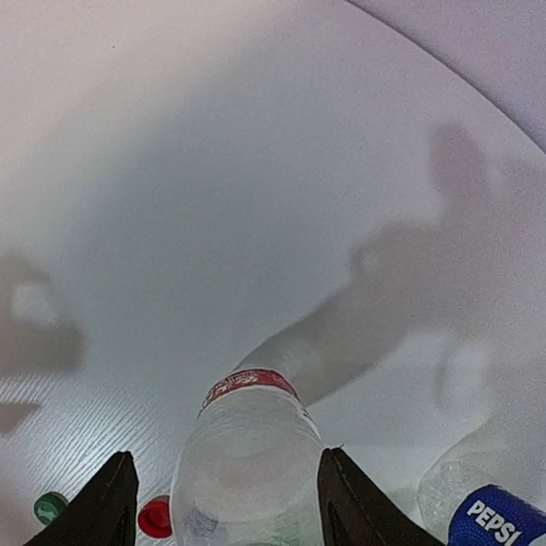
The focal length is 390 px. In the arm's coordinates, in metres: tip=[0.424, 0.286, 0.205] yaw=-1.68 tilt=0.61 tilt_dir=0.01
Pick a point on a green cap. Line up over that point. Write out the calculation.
Green cap: at (50, 505)
Where the gripper would land: (248, 385)
Gap right in the image ≈ -0.169 m
Gap up in the image ≈ -0.112 m
Image right, in the arm's axes = (cos(yaw), sin(yaw)) = (cos(-1.68), sin(-1.68)) = (-0.109, -0.994)
Image up, in the arm's axes = (-sin(yaw), cos(yaw)) = (0.994, -0.109)
Move = gap right × image right + gap up × image up = -0.169 × (-0.109, -0.994) + (-0.112) × (0.994, -0.109) = (-0.093, 0.180) m
New position = tip + move = (0.424, 0.286) + (-0.093, 0.180) = (0.331, 0.466) m
Length of the move = √((-0.093)² + 0.180²) = 0.203 m
Lined up before moving (within 0.02 m)? 0.203 ≥ 0.02, so no
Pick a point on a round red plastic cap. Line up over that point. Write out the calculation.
Round red plastic cap: at (154, 520)
Where the gripper would land: (248, 385)
Gap right in the image ≈ -0.077 m
Gap up in the image ≈ -0.115 m
Image right, in the arm's axes = (cos(yaw), sin(yaw)) = (cos(-1.68), sin(-1.68)) = (-0.109, -0.994)
Image up, in the arm's axes = (-sin(yaw), cos(yaw)) = (0.994, -0.109)
Move = gap right × image right + gap up × image up = -0.077 × (-0.109, -0.994) + (-0.115) × (0.994, -0.109) = (-0.106, 0.089) m
New position = tip + move = (0.424, 0.286) + (-0.106, 0.089) = (0.318, 0.375) m
Length of the move = √((-0.106)² + 0.089²) = 0.138 m
Lined up before moving (within 0.02 m)? 0.138 ≥ 0.02, so no
